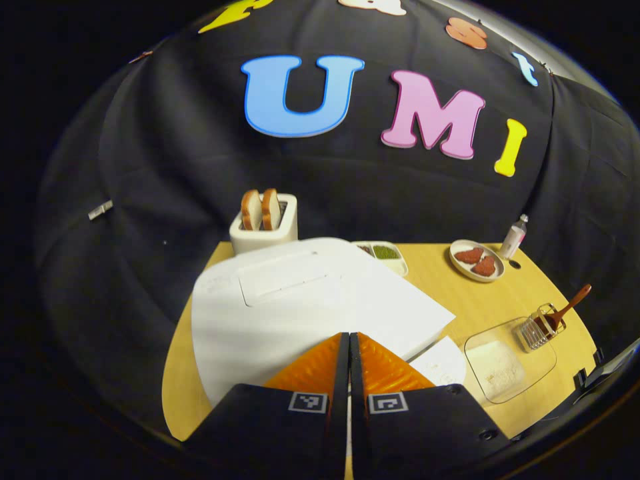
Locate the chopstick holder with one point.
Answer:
(537,328)

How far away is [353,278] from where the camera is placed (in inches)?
9.13

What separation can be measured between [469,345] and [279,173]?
0.660 meters

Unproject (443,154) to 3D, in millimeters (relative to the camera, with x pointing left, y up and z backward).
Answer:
(-358, 297, -509)

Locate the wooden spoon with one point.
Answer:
(569, 308)

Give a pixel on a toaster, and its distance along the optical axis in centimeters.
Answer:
(264,240), 37.8 centimeters

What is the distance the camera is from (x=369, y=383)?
0.079m

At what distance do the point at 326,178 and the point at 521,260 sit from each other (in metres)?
0.843

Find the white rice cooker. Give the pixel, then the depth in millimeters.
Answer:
(292, 307), 193 millimeters

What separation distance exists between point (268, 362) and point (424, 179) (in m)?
0.638

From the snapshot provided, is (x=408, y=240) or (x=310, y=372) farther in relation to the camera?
(x=408, y=240)

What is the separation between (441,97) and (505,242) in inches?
23.97

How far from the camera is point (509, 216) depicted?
0.579m

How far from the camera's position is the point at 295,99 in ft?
1.424

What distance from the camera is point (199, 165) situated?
0.503 meters

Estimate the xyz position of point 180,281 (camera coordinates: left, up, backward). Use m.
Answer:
(0.573, -0.183, -0.716)

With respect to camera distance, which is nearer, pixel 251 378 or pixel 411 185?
pixel 251 378

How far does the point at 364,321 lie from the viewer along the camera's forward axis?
17.2 cm

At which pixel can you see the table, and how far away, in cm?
(445, 280), 48.2 cm

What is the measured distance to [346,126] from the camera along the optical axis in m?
0.489

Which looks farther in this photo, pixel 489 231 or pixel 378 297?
pixel 489 231

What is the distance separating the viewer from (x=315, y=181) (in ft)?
1.905
